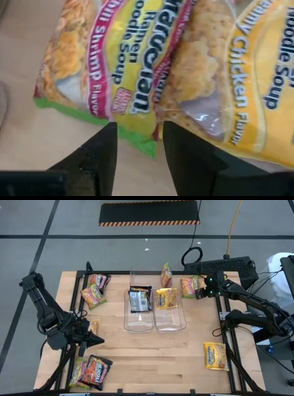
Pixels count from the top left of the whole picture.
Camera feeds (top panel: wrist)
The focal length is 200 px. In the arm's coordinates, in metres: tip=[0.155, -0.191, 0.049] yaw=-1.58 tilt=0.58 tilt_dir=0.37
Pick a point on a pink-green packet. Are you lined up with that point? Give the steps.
Pink-green packet: at (106, 50)
Where the gripper would land: (143, 129)
Gap right in the picture ≈ -0.023 m
Gap up in the picture ≈ 0.053 m
Picture right, in the arm's axes = (cos(yaw), sin(yaw)) = (cos(-1.58), sin(-1.58)) = (-0.009, -1.000)
Picture up, in the arm's axes = (-sin(yaw), cos(yaw)) = (1.000, -0.009)
Move = gap right · picture right + gap up · picture up = -0.023 · (-0.009, -1.000) + 0.053 · (1.000, -0.009) = (0.053, 0.023) m
Goal = tip + move = (0.155, -0.191) + (0.053, 0.023) = (0.208, -0.168) m
Distance to move = √(0.053² + 0.023²) = 0.058 m
Lined up (within 0.02 m)? 0.058 ≥ 0.02, so no
